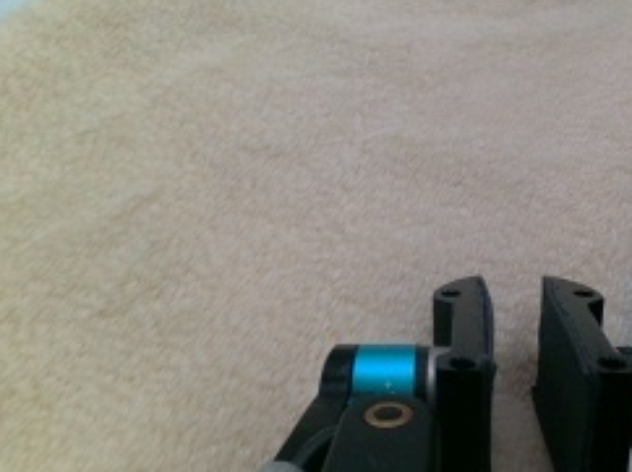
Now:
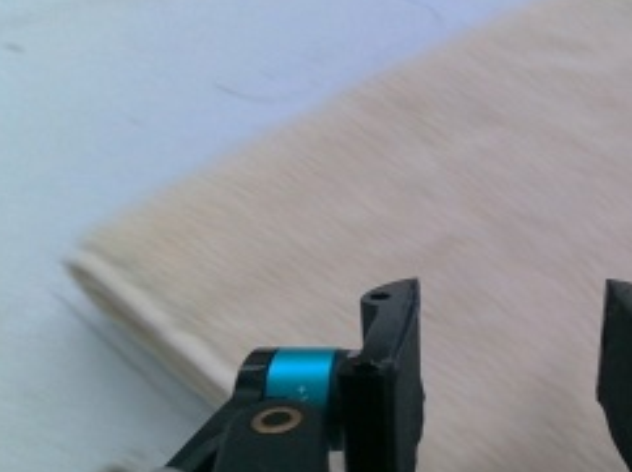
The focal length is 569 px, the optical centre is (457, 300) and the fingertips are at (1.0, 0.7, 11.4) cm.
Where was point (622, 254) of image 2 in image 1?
[386, 181]
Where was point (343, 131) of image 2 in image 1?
[8, 70]
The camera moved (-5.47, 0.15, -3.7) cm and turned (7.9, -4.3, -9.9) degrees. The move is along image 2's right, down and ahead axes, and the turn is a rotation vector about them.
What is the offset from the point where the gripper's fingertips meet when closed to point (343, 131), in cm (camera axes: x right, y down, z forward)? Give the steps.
Match in image 1: (8, 70)
Lens distortion: small
Without the rotation = (8, 70) rotated by (-7.9, 4.3, 9.9) degrees = (128, 104)
Disparity in x = 128 - 343 = -215 px
Pixels from centre = 128 - 457 = -329 px
Depth = (focal length × move right - pixels from centre × move ahead) / disparity = (569 × (-5.47) - (-329) × (-3.7)) / (-215) = (-3112.43 - 1217.3) / (-215) = -4329.73 / (-215) = 20.1 cm
Right of the camera = (x - centre x) × depth / focal length = (343 - 457) × 20.1 / 569 = -4.0 cm
Down from the camera = (y - centre y) × depth / focal length = (131 - 300) × 20.1 / 569 = -6.0 cm
From the fingertips = (right, down, depth) - fingertips = (-4.0, -6.0, 20.1) - (1.0, 0.7, 11.4) = (-5.0, -6.7, 8.7) cm
Between the fingers? no
